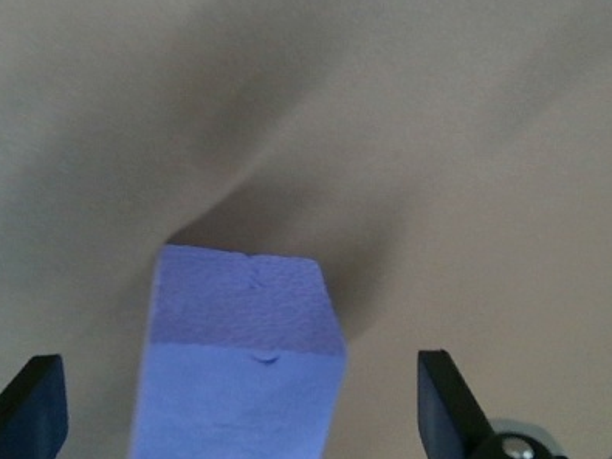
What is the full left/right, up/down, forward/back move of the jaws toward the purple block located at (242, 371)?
Left: 0.0 cm, down: 0.5 cm, forward: 0.4 cm.
